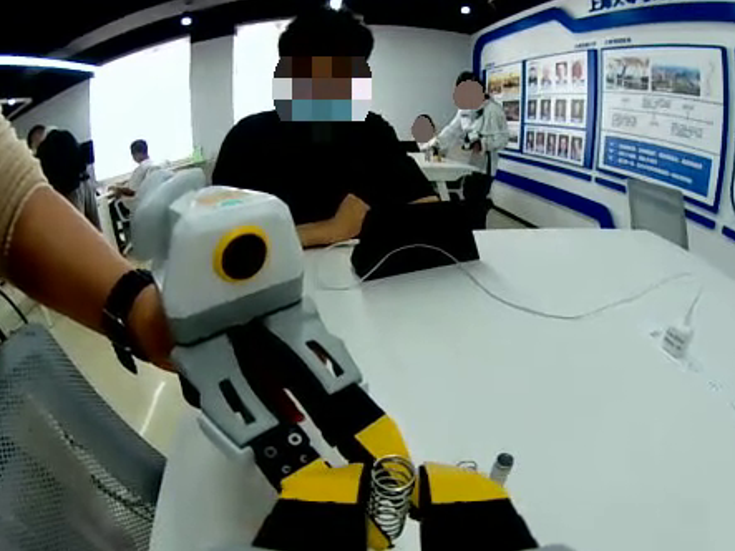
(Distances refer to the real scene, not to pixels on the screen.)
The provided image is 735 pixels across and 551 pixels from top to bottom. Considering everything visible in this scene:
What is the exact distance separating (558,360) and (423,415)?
0.174 m

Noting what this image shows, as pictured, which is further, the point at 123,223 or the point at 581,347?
the point at 123,223

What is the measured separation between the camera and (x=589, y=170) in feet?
7.949

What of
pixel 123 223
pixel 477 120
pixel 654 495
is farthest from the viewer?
pixel 123 223

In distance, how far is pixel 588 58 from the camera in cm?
207.7

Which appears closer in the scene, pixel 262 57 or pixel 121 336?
pixel 121 336

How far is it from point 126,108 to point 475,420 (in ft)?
16.729

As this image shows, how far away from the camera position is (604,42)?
5.999 ft

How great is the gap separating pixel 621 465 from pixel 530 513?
98 millimetres

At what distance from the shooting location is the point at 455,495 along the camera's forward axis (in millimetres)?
75

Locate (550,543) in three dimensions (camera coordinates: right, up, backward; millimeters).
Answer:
(118, -176, -157)

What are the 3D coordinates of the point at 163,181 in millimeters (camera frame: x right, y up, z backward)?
(-104, 49, -152)

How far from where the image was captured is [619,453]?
21.2 centimetres

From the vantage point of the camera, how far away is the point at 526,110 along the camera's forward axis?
124.93 inches

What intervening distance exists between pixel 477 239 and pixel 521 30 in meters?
3.674

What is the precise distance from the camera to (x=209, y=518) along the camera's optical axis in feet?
0.622

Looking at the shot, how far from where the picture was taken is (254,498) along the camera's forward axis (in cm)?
21.0

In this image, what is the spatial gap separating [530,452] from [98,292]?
1.183 feet

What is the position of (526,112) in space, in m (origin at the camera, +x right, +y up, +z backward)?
(1.654, 1.787, -3.177)

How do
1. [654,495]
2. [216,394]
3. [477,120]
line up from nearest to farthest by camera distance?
1. [216,394]
2. [654,495]
3. [477,120]

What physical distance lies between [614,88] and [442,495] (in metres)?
3.008

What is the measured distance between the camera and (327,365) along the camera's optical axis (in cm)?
17.4

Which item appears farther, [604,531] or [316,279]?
[316,279]
